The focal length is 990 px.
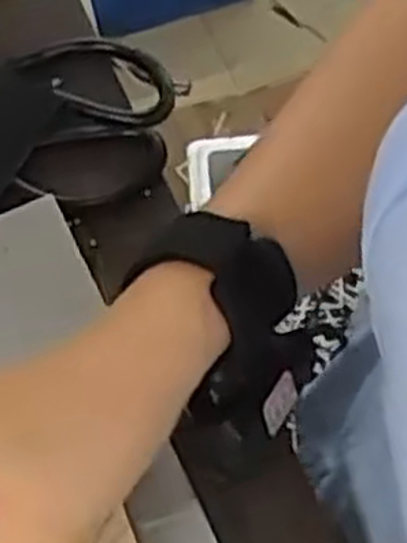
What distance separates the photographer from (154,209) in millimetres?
490

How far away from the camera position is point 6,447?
11.99 inches

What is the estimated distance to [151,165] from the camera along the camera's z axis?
498 mm

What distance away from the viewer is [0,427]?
310 mm

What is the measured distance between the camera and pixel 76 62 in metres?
0.53

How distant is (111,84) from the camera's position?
521 millimetres

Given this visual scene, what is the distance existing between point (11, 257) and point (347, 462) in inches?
7.33

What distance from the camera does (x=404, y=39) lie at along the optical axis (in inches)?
15.22

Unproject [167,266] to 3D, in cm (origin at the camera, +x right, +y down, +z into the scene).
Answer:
(-1.2, -0.1, 33.9)

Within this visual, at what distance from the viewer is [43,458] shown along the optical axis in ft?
0.99

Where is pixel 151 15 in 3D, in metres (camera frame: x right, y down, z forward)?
(-0.094, -0.457, 1.812)

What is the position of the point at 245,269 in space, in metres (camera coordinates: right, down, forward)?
(0.015, -0.001, 0.341)

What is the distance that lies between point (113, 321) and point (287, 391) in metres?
0.08

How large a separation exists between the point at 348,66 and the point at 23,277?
0.17 m

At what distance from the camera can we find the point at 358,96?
38.0 centimetres

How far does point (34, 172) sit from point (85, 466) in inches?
8.96
